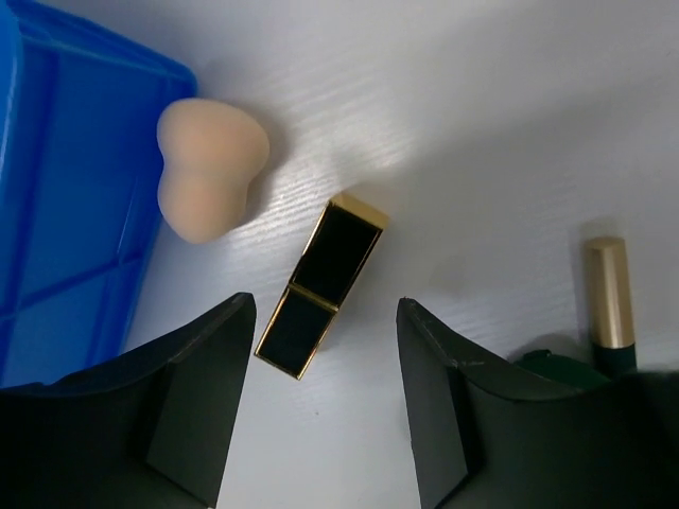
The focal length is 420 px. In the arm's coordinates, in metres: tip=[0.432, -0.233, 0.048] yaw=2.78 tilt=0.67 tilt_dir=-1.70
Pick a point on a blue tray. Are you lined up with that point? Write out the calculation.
Blue tray: at (86, 92)
Spot straight below the gripper: (328, 296)
Offset right in the picture ~ -0.061 m
Offset up in the picture ~ 0.069 m
Picture right, in the arm's axes = (cos(yaw), sin(yaw)) = (cos(2.78), sin(2.78)) = (-0.935, 0.354)
Picture up, in the arm's axes = (-sin(yaw), cos(yaw)) = (-0.354, -0.935)
Move = offset right * picture right + offset up * picture up = -0.061 * (-0.935, 0.354) + 0.069 * (-0.354, -0.935) = (0.033, -0.086) m
Target = tip + move = (0.432, -0.233) + (0.033, -0.086) = (0.465, -0.319) m
Length of the move = sqrt(0.033**2 + (-0.086)**2) = 0.092 m
Lined up (within 0.02 m)? 0.092 >= 0.02, so no
